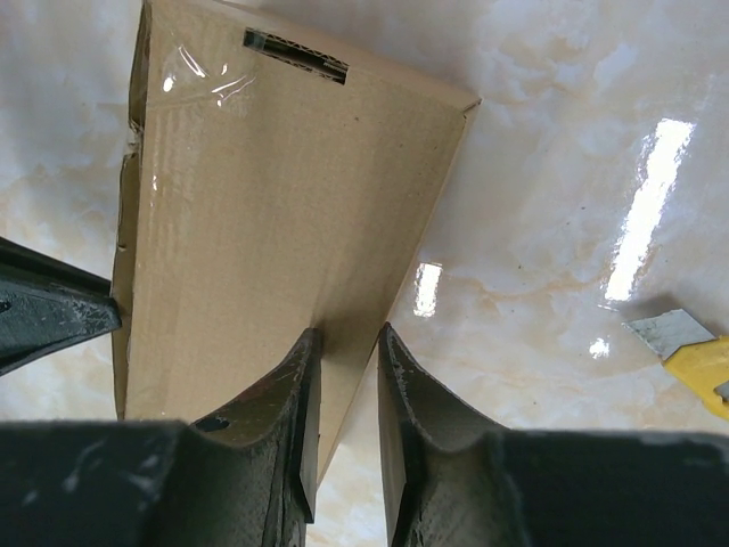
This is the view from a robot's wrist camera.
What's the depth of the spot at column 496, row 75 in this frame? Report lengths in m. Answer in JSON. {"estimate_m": 0.148}
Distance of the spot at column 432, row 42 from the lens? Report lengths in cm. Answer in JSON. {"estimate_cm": 15.0}
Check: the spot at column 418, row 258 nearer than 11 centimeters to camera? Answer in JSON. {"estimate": false}
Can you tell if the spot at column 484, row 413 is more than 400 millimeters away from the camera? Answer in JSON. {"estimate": false}
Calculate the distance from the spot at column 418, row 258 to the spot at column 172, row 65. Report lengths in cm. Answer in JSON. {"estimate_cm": 10.8}
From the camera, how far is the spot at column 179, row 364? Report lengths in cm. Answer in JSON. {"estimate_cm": 17.1}
